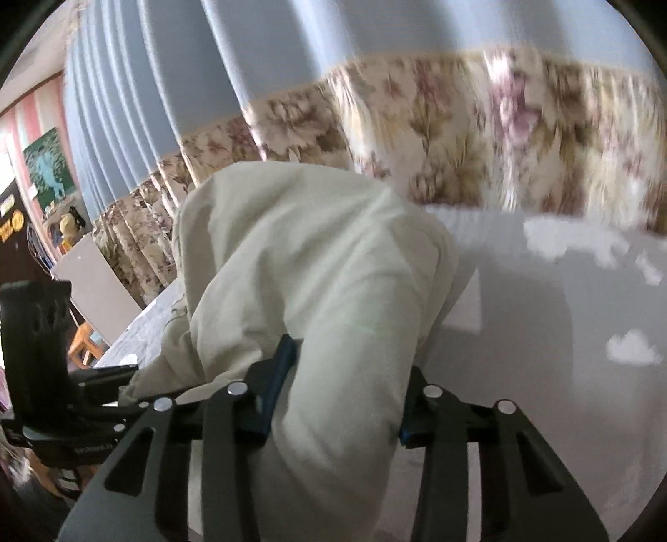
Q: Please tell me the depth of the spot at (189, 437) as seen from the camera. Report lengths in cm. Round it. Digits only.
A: 6
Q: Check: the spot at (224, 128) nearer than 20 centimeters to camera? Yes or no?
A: no
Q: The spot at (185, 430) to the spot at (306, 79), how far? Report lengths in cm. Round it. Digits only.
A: 53
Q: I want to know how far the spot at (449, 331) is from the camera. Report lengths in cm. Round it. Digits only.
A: 20
